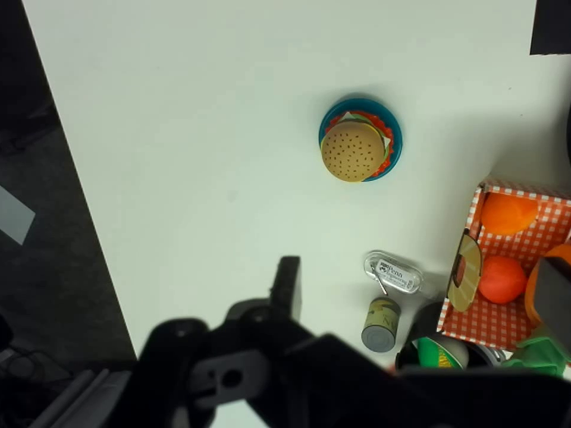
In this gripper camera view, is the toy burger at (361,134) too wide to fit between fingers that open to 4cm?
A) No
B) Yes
B)
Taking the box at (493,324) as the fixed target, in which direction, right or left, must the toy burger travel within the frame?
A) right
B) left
A)
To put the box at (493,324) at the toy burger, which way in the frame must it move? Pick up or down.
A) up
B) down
A)
